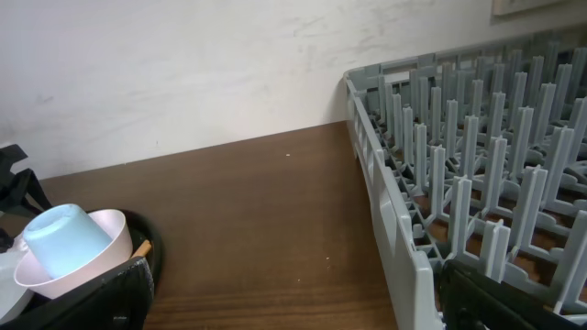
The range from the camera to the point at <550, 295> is 0.225 m.
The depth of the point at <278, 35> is 0.534 m.
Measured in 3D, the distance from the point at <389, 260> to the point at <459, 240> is 0.074 m.
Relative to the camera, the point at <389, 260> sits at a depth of 0.253 m.
